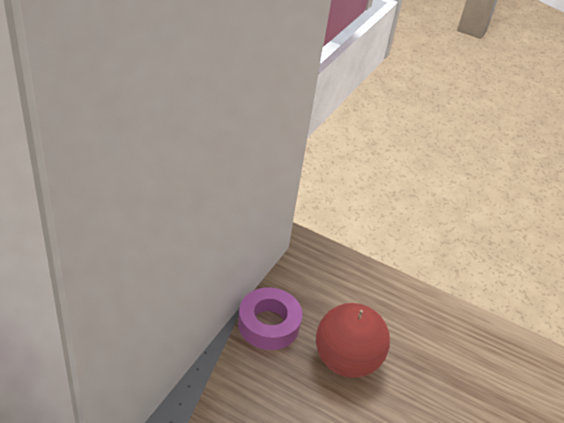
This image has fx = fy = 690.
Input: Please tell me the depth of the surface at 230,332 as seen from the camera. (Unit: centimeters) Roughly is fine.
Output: 64 cm
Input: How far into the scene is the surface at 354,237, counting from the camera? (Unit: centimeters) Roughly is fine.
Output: 194 cm
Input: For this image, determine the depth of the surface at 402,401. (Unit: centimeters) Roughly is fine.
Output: 61 cm
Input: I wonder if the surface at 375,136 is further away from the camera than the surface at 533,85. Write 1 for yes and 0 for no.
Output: 0
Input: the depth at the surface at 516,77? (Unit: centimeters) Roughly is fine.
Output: 271 cm
